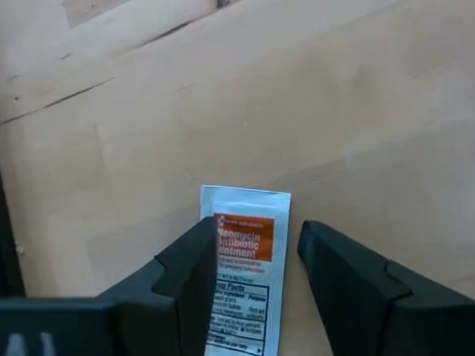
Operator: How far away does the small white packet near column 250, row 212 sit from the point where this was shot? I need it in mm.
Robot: 106 millimeters.
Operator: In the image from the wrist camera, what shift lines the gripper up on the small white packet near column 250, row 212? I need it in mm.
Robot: Left by 5 millimeters, up by 9 millimeters.
